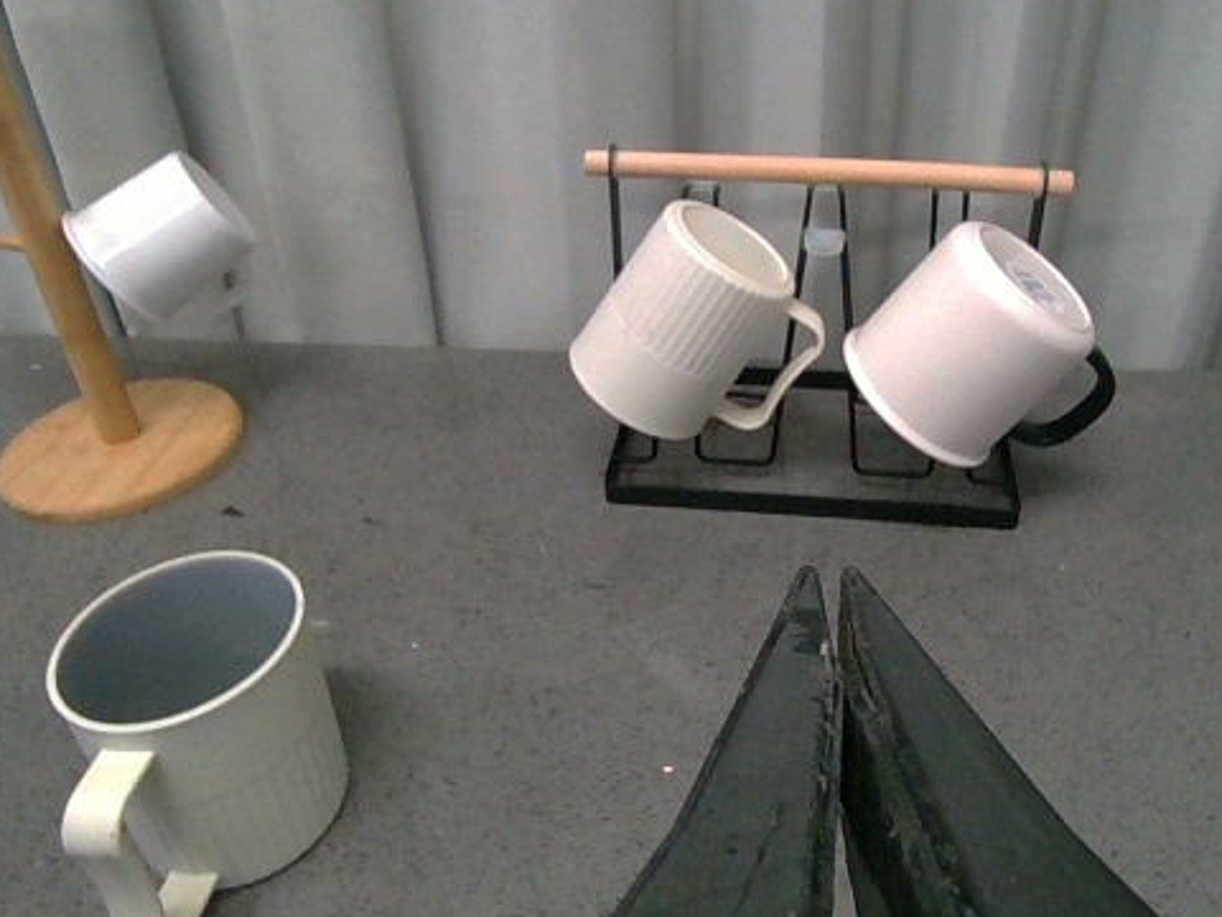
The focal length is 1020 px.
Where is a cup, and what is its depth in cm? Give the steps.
Pixel: (245, 750)
Edge pixels: (145, 572), (227, 888)
Apparent size = √((227 − 145)² + (888 − 572)²) = 326 px
Real size ≈ 11.6 cm
Distance = focal length × real size ÷ apparent size = 1020 × 11.6 ÷ 326 = 36.3 cm
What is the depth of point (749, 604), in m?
0.494
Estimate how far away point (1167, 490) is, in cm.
57.3
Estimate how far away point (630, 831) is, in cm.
38.9
